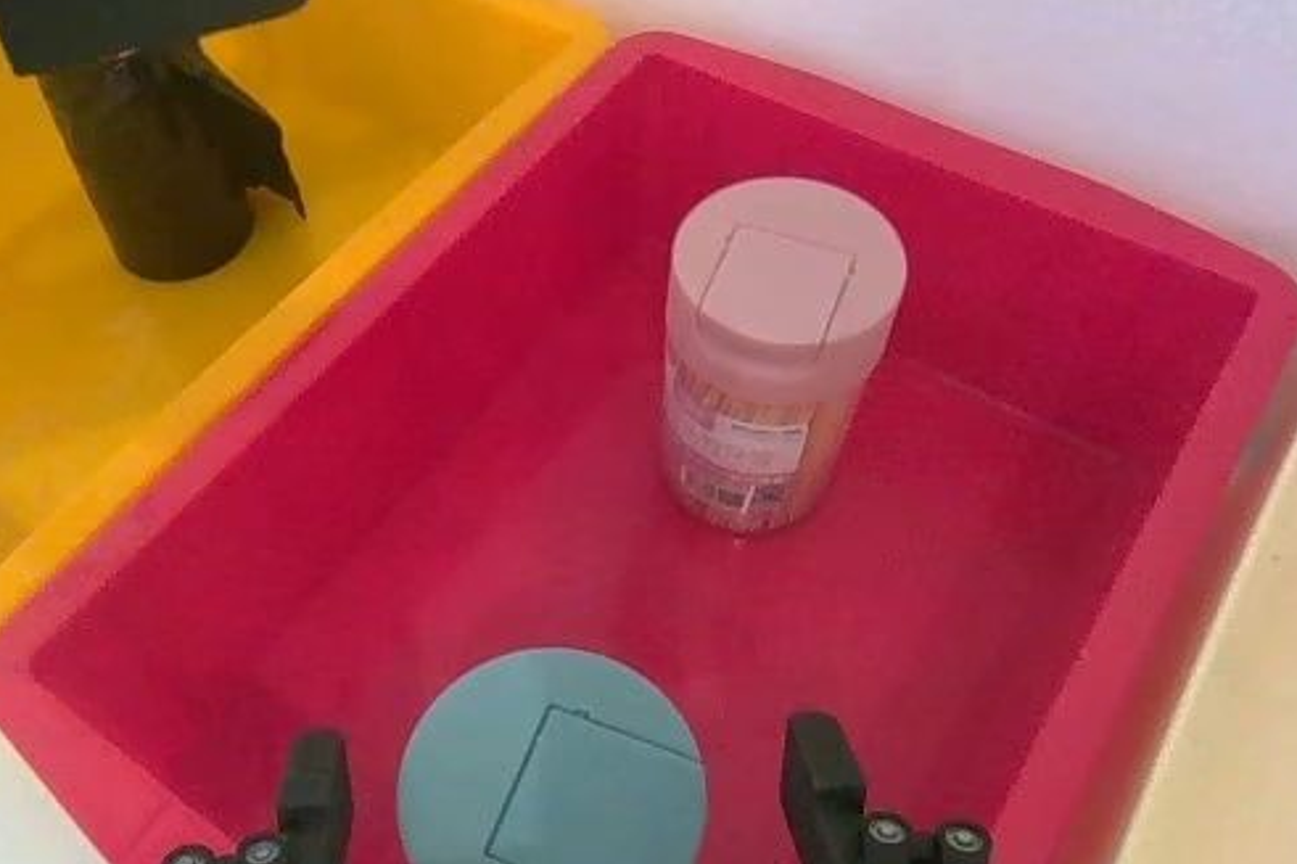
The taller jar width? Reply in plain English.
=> 4.7 cm
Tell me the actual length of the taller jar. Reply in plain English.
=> I'd put the taller jar at 8.7 cm.
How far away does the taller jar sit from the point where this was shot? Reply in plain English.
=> It's 21.1 cm away.
